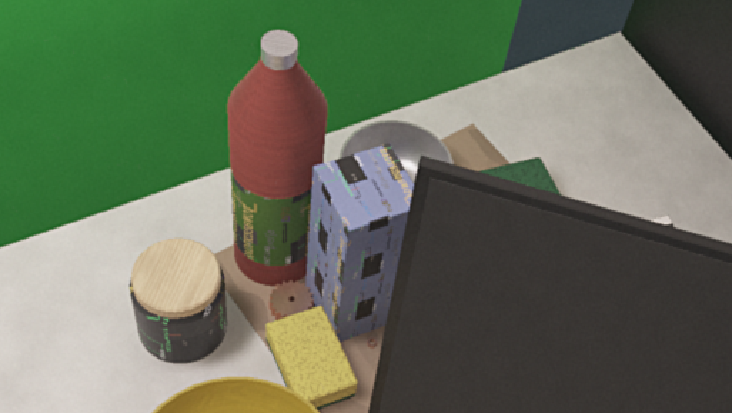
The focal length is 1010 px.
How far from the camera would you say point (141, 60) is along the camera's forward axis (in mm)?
1270

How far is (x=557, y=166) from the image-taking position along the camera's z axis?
1200 millimetres

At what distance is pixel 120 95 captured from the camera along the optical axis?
1298 mm

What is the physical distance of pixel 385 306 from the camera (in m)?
1.016

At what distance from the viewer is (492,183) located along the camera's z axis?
1.924ft

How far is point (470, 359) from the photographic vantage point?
0.747 m

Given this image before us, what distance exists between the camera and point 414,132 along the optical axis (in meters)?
1.157

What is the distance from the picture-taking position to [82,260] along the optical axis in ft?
3.510

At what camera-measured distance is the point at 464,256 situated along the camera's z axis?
64.8cm
